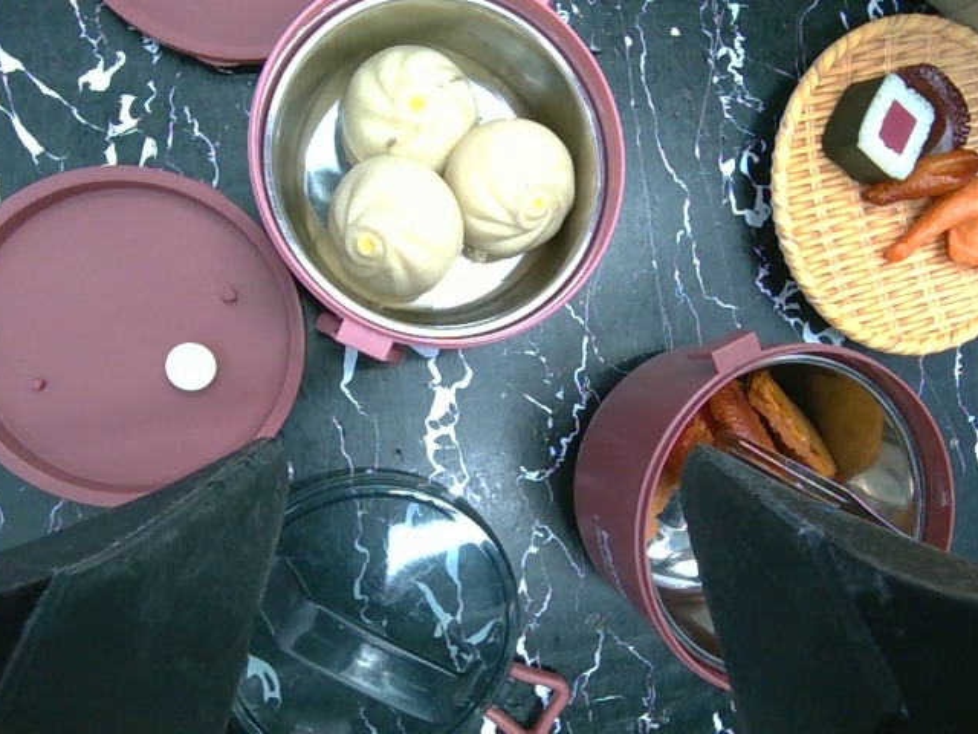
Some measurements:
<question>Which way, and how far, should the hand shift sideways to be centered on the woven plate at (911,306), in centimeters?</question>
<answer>Right by 23.4 centimeters.</answer>
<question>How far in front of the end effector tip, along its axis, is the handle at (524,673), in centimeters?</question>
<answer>~1.5 centimeters.</answer>
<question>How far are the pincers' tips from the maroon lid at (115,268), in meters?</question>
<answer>~0.219 meters.</answer>
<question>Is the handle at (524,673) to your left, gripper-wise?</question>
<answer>No.</answer>
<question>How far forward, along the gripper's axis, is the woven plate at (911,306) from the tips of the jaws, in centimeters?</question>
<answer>~17.8 centimeters.</answer>
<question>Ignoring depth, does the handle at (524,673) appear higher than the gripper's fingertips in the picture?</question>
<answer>No.</answer>
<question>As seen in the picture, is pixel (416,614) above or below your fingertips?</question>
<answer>Below.</answer>
